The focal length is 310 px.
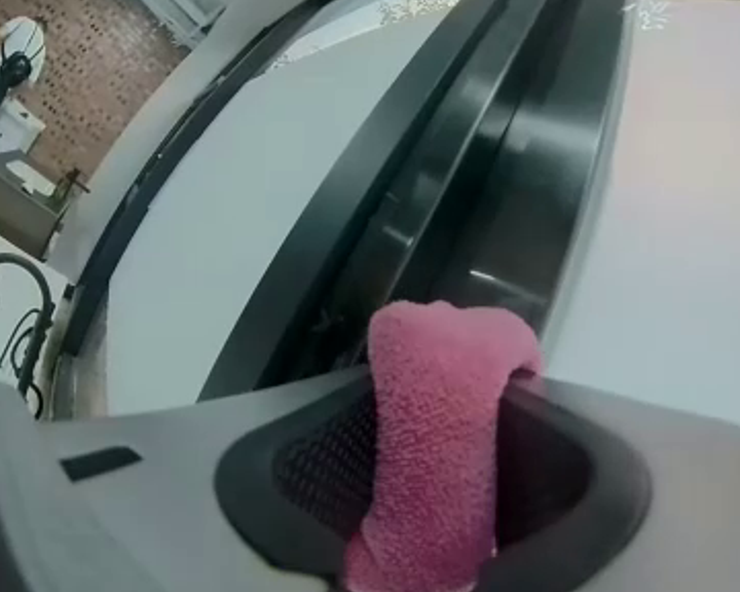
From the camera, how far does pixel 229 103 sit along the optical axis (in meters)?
1.363

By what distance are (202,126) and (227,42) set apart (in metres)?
1.248

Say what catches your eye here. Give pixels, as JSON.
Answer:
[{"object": "pink cloth", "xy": [440, 445]}]

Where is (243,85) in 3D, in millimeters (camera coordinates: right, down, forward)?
(-736, -1073, 1413)

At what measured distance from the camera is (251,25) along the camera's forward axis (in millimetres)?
1946

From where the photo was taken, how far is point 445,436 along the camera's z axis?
97 mm

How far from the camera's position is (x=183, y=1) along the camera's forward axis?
2.049 metres

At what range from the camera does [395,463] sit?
103 millimetres

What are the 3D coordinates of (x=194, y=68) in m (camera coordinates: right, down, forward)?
(-1.446, -1.606, 1.890)

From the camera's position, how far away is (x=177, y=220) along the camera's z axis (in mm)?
947

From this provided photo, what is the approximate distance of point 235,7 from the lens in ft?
6.474

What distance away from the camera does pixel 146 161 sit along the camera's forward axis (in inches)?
76.80
